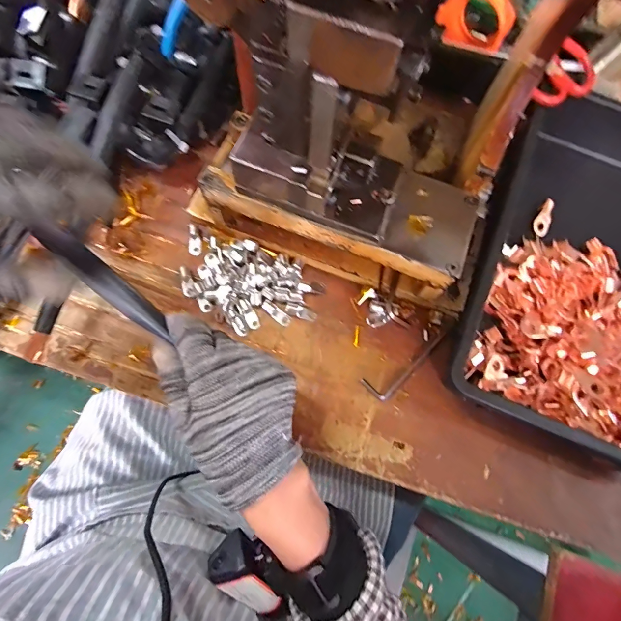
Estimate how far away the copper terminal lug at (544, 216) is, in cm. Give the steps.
Endpoints: (550, 198), (536, 237)
Real size ≈ 4.7 cm
Apparent size = √((550 - 536)² + (237 - 198)²) = 41 px
Focal length ≈ 360 px
Distance = focal length × real size / apparent size = 360 × 4.7 / 41 = 41.3 cm
